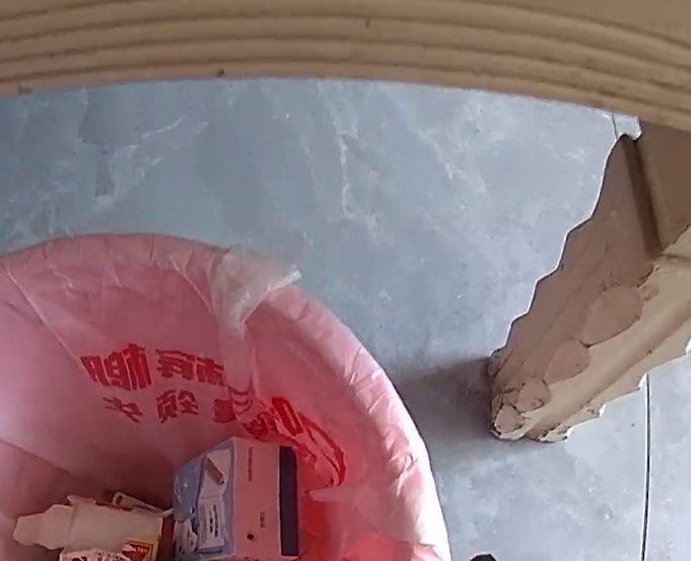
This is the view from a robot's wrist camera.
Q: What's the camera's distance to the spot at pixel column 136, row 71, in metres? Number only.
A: 0.163
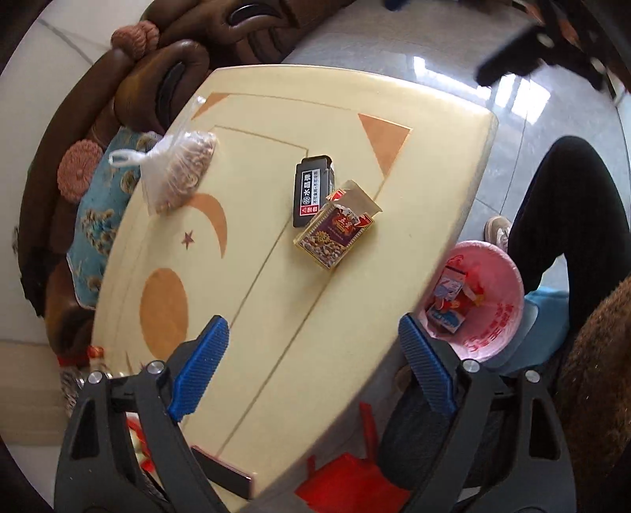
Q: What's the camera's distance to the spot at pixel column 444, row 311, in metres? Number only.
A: 0.615
